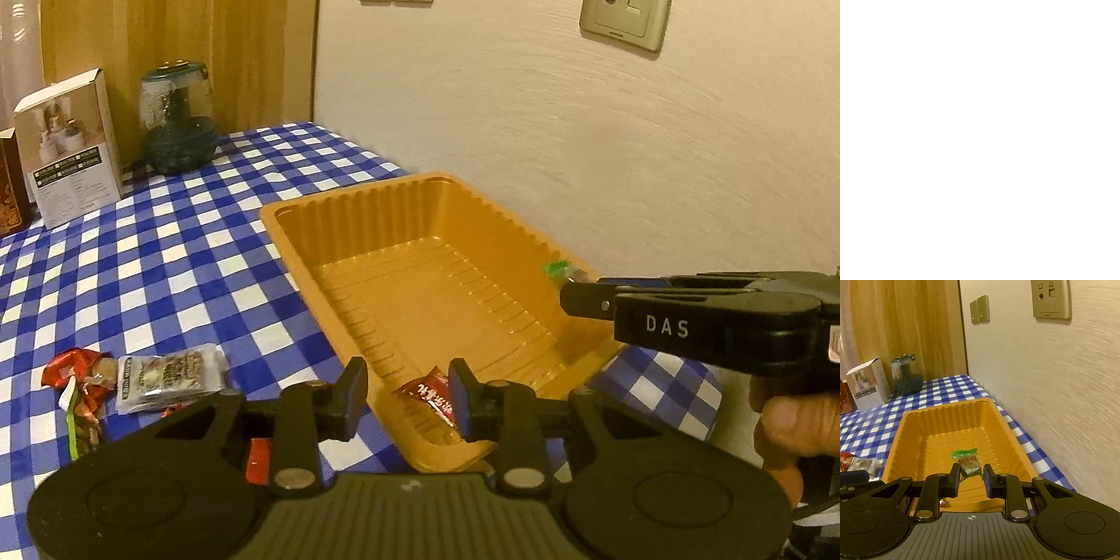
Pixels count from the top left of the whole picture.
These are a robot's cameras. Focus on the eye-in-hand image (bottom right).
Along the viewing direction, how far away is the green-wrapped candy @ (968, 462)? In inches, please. The camera is 5.6 in from the green-wrapped candy @ (968, 462).
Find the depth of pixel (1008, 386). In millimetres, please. Approximately 410 mm.
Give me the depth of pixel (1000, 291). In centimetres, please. Around 29.6 cm.
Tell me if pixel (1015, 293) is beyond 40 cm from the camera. No
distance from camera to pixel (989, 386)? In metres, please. 0.544 m from the camera.
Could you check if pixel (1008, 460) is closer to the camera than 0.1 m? No
